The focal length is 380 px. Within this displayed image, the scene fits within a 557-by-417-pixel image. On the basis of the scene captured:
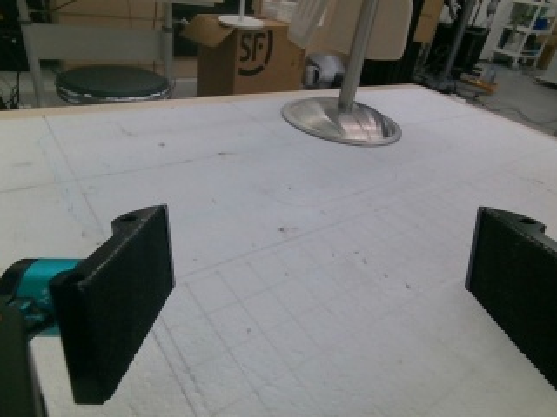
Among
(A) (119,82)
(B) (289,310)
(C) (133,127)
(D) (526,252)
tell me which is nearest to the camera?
(D) (526,252)

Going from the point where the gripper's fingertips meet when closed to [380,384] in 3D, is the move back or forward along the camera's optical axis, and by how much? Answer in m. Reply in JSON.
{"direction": "forward", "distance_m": 0.061}

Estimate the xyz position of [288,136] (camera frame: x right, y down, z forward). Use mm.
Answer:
(11, -79, 411)

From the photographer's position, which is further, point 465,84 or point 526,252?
point 465,84

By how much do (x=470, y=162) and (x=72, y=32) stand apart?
177.3 cm

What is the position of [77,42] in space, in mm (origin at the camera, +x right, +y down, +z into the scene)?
(-876, -725, 1648)

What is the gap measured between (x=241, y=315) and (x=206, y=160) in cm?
17.7

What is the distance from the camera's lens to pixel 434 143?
0.463m

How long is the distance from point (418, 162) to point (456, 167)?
4.4 cm

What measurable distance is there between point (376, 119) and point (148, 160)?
0.921 feet

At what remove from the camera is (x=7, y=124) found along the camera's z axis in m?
0.343

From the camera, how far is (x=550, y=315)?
2.81 inches

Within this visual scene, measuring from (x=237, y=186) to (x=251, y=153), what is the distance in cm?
6.6

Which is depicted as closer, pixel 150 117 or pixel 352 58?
pixel 150 117

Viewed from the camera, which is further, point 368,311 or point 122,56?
point 122,56

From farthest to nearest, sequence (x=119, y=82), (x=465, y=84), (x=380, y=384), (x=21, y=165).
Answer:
1. (x=465, y=84)
2. (x=119, y=82)
3. (x=21, y=165)
4. (x=380, y=384)

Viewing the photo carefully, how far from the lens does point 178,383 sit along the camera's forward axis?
0.534 ft

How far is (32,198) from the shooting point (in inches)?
10.09

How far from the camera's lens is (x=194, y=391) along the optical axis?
0.526 ft

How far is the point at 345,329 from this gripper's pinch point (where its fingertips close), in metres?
0.106

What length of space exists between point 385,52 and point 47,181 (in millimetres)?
389

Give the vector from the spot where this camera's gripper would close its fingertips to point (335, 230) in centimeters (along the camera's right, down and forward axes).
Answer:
(3.0, 0.8, 16.2)

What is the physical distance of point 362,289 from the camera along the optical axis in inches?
8.93

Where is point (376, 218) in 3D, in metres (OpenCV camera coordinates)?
(0.077, 0.008, 0.297)

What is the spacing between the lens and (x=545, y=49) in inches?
149.16

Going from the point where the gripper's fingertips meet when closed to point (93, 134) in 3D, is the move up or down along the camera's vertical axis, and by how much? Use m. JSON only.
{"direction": "up", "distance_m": 0.076}

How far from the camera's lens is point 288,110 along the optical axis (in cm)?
47.0
